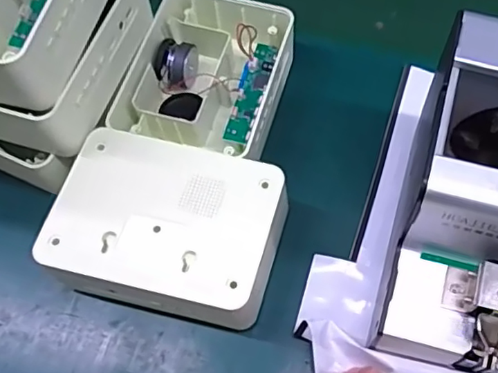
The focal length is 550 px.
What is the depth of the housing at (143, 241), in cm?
37.6
